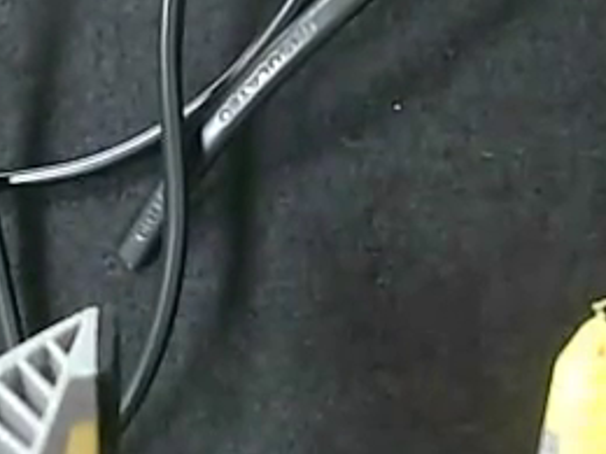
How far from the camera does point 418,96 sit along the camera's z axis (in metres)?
0.163

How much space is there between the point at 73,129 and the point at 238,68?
0.034 metres

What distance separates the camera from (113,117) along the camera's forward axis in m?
0.177

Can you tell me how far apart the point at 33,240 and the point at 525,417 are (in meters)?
0.084

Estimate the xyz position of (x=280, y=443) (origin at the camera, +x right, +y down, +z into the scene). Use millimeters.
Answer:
(-3, 32, 158)

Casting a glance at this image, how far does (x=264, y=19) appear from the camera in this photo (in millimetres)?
172

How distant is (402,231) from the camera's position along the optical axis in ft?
0.522

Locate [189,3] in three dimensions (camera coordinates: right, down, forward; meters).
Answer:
(-0.019, -0.038, 0.176)

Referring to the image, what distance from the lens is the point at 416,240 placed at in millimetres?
158

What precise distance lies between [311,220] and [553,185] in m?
0.035

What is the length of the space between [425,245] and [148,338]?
0.146 ft

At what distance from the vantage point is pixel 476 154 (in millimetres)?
159

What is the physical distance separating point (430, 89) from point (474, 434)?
0.051 metres

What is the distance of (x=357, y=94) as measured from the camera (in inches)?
6.50

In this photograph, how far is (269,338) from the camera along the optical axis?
0.161 metres

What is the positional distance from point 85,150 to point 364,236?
5.1cm

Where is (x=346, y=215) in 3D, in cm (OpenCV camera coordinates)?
(0.6, -0.2, 16.2)

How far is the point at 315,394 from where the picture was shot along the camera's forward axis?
0.518 ft
